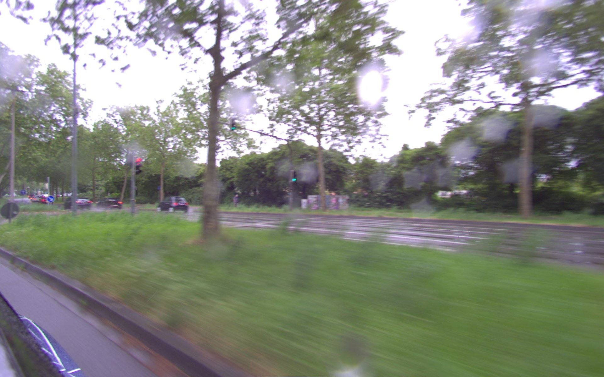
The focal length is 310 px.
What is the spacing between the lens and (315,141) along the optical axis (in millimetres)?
22851

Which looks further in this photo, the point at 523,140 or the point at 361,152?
the point at 361,152

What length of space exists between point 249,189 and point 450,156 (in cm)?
2111

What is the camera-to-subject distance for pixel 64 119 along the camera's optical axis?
142ft

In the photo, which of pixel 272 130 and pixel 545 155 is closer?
pixel 545 155

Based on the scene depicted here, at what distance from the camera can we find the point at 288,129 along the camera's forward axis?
2745cm

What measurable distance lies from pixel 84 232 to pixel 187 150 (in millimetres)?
22412

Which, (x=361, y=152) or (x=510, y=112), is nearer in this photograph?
(x=510, y=112)

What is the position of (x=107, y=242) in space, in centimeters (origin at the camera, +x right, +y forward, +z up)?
(-503, 831, -142)

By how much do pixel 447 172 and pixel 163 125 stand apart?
3120 centimetres

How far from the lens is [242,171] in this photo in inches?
1281

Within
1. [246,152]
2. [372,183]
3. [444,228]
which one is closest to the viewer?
[444,228]

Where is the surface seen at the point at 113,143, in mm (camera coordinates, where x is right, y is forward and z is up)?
(-23551, 40276, 5477)

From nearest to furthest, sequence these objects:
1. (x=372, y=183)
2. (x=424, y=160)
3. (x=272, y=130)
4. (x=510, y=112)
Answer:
(x=510, y=112)
(x=424, y=160)
(x=272, y=130)
(x=372, y=183)

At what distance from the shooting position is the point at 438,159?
76.2 ft

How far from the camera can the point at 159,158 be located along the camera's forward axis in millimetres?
38975

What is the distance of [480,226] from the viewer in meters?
14.3

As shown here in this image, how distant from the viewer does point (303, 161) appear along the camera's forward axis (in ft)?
96.6

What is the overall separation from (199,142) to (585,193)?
31582 mm

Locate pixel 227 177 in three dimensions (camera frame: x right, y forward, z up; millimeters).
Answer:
(-8688, 39316, 1273)

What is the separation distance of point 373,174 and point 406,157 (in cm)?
501

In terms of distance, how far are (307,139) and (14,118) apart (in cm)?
3435

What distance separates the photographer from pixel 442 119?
65.2 ft
